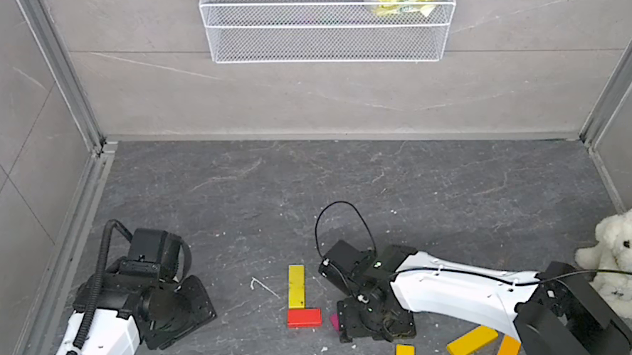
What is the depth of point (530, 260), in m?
1.023
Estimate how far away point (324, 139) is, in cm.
123.7
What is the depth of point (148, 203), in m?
1.117
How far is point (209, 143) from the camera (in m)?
1.233
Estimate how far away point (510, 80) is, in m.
1.147
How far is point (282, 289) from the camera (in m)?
0.981
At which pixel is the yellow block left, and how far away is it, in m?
(297, 272), 0.987 m
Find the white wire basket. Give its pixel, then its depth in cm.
(363, 18), 90.8 cm
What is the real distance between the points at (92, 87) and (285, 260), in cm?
58.9
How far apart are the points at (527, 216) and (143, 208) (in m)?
0.816
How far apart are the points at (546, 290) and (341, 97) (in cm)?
73.4
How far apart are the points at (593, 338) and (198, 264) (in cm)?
71.7
